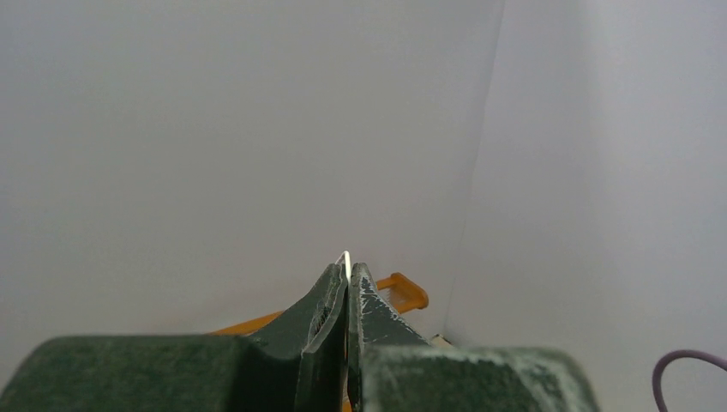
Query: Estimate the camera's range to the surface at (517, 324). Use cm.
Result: 88.8
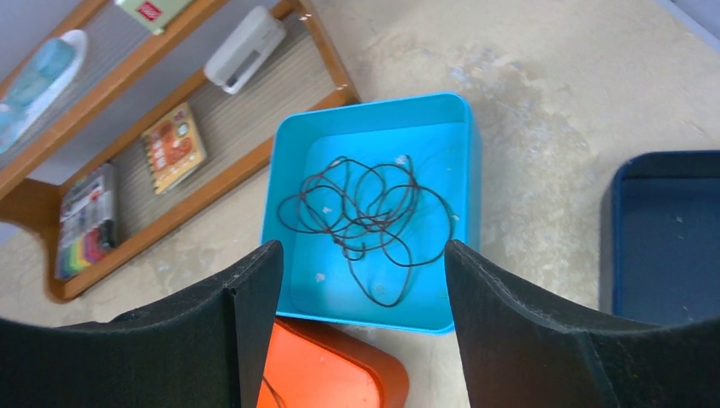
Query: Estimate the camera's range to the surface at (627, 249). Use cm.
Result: 26.2
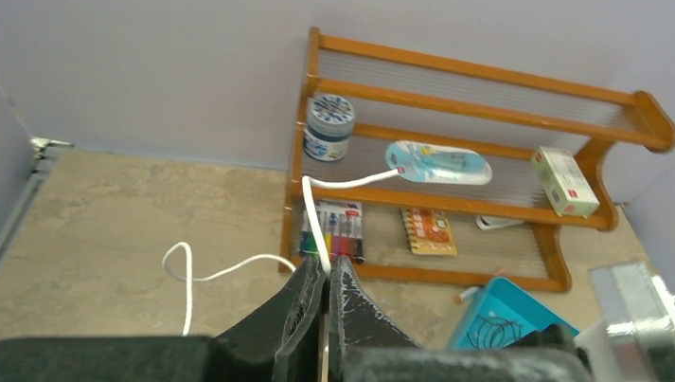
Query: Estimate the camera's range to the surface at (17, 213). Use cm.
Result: 61.4
